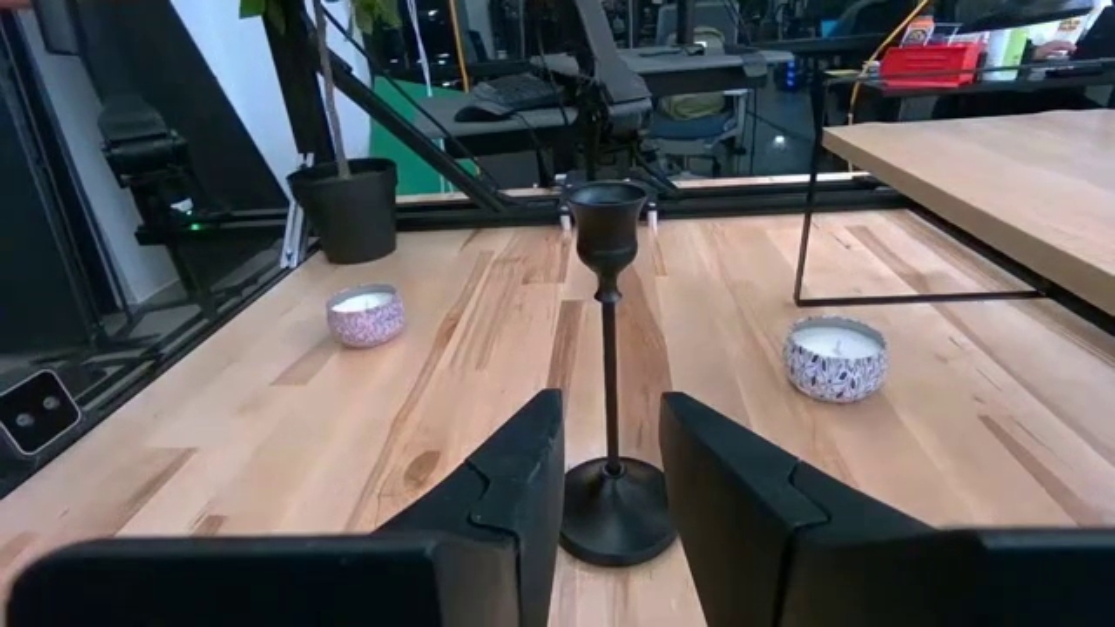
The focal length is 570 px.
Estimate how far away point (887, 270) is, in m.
0.534
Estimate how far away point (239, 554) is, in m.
0.034
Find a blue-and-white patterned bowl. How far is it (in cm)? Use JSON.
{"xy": [838, 380], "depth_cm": 34.7}
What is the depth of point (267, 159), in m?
3.158
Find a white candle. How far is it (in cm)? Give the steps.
Position in the image: (830, 340)
Edges: (795, 342), (878, 342)
Size in pixels = 878 − 795 = 83 px
Actual size ≈ 5.1 cm
Distance from the camera = focal length × actual size ÷ size in pixels = 570 × 5.1 ÷ 83 = 35.0 cm
